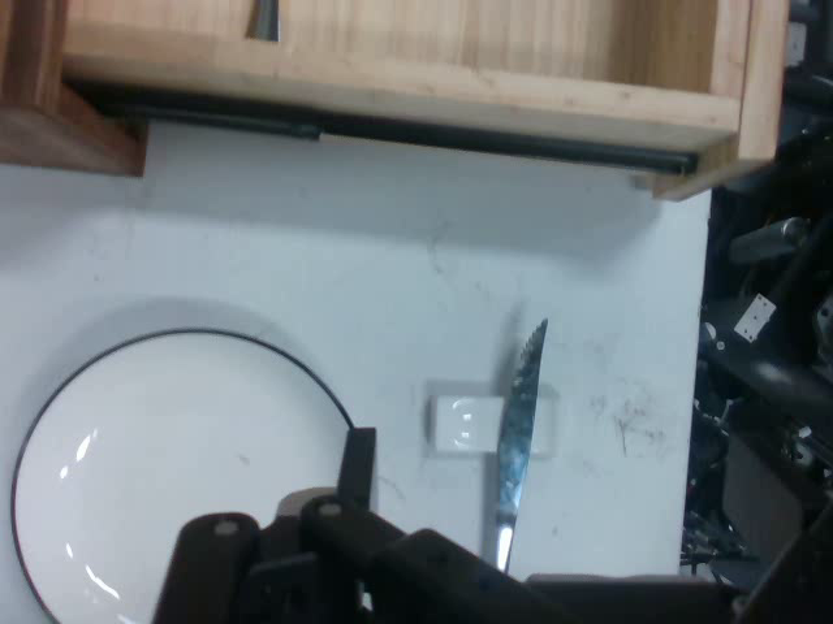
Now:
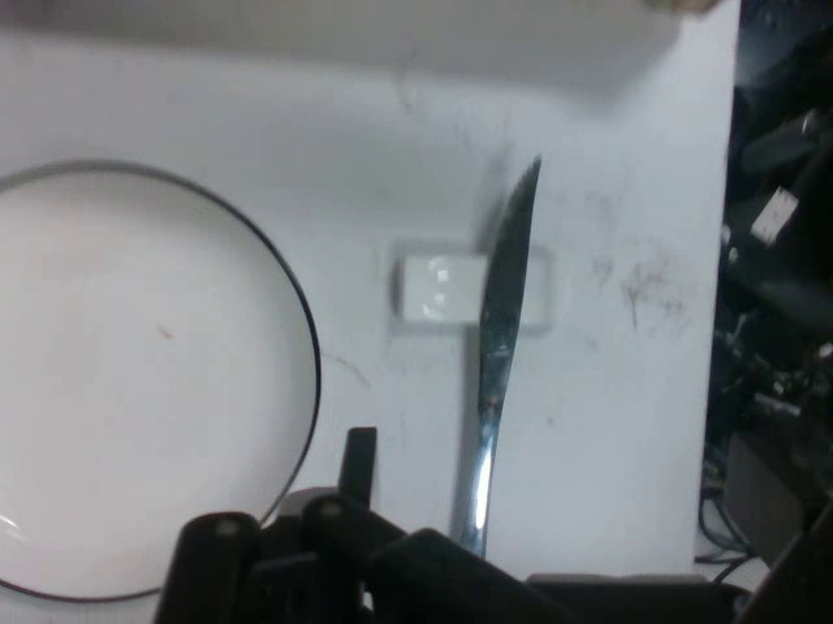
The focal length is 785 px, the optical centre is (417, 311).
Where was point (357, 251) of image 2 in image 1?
[396, 389]
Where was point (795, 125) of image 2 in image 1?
[776, 229]
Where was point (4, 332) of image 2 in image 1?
[113, 458]
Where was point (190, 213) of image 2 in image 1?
[265, 363]
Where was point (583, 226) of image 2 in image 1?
[582, 369]
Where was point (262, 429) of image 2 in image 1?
hidden
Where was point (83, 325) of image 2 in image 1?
[176, 452]
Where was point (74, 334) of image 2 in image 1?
[169, 459]
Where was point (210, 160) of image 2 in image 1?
[279, 315]
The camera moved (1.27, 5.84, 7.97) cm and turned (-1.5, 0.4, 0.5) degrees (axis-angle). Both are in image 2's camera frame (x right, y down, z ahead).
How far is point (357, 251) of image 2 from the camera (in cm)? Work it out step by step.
Same point in image 1: (396, 389)
Lens distortion: small
Without the rotation = (396, 389) rotated by (1.5, -0.4, -0.5) degrees = (391, 369)
Shift in y = 369 − 251 = 118 px
Pixels from centre = 369 − 311 = 58 px
Depth = (focal length × move down − pixels from centre × move ahead) / shift = (785 × 5.84 − 58 × 7.97) / 118 = (4584.4 − 462.26) / 118 = 4122.14 / 118 = 34.9 cm
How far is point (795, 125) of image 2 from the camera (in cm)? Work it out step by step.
Same point in image 1: (776, 229)
Lens distortion: small
Without the rotation = (776, 229) rotated by (1.5, -0.4, -0.5) degrees = (770, 205)
Shift in y = 205 − 125 = 80 px
Pixels from centre = 205 − 311 = -106 px
Depth = (focal length × move down − pixels from centre × move ahead) / shift = (785 × 5.84 − (-106) × 7.97) / 80 = (4584.4 − (-844.82)) / 80 = 5429.22 / 80 = 67.9 cm
